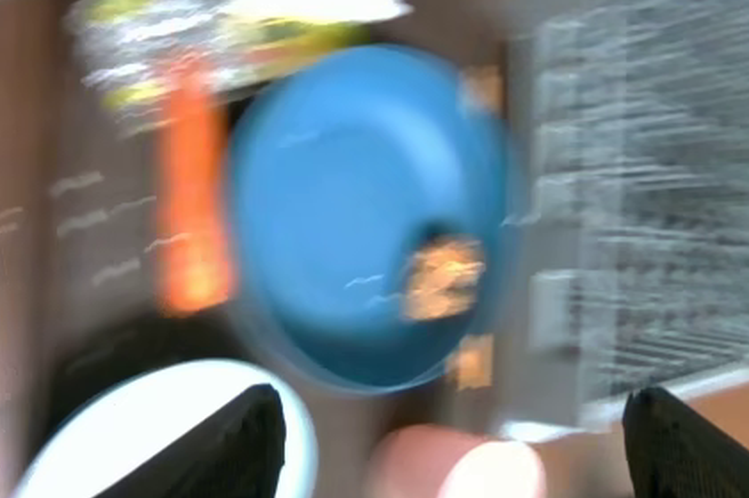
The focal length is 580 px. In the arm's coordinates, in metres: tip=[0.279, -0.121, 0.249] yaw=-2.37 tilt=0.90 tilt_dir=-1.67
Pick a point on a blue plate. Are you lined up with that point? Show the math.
Blue plate: pixel (370, 166)
Spot straight below the gripper: (92, 307)
Offset right in the picture ≈ 0.155 m
Offset up in the picture ≈ 0.085 m
Picture right, in the arm's axes = (cos(yaw), sin(yaw)) = (cos(-2.37), sin(-2.37)) = (-0.717, -0.697)
Picture up, in the arm's axes = (-sin(yaw), cos(yaw)) = (0.697, -0.717)
Move = offset right * picture right + offset up * picture up = 0.155 * (-0.717, -0.697) + 0.085 * (0.697, -0.717) = (-0.052, -0.169) m
New position = tip + move = (0.279, -0.121) + (-0.052, -0.169) = (0.227, -0.290) m
Length of the move = sqrt((-0.052)^2 + (-0.169)^2) = 0.177 m
Lined up (within 0.02 m)? 0.177 >= 0.02, so no
